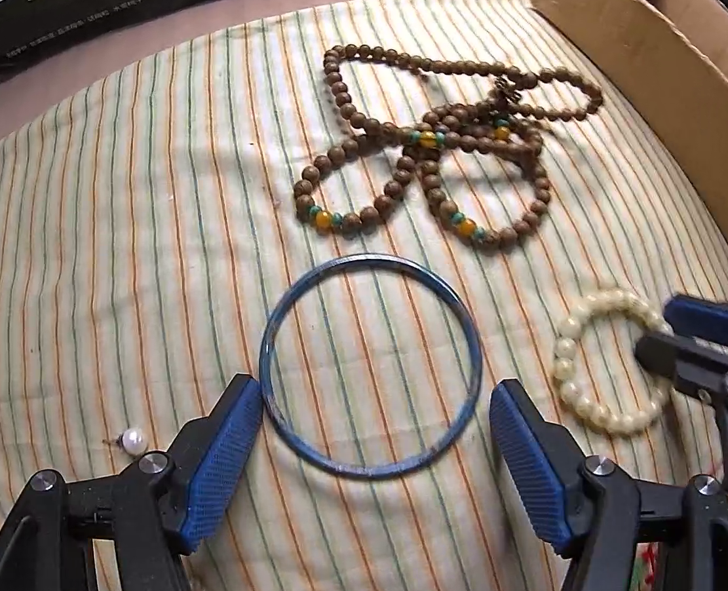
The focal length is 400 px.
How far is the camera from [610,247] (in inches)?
5.60

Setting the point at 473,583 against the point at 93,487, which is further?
the point at 473,583

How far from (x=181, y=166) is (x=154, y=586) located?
142mm

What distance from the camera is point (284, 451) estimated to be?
0.113 meters

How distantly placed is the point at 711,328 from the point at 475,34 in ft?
0.611

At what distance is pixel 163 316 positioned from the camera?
0.123 m

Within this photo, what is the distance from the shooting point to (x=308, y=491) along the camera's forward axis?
0.110 meters

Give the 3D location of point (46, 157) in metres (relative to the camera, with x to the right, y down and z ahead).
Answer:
(-0.152, -0.064, 0.140)

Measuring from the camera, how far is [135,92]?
0.504 ft

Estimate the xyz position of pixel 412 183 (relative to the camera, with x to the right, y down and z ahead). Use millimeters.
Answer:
(18, -41, 145)

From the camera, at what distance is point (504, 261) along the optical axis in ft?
0.449

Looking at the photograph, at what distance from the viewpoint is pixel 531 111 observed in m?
0.157

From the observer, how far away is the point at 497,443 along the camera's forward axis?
0.384 feet

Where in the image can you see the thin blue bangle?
(371, 366)

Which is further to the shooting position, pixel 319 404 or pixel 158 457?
pixel 319 404

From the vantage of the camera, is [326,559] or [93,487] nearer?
[93,487]

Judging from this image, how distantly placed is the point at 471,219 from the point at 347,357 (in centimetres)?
6.3

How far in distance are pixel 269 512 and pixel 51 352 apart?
9.6 cm
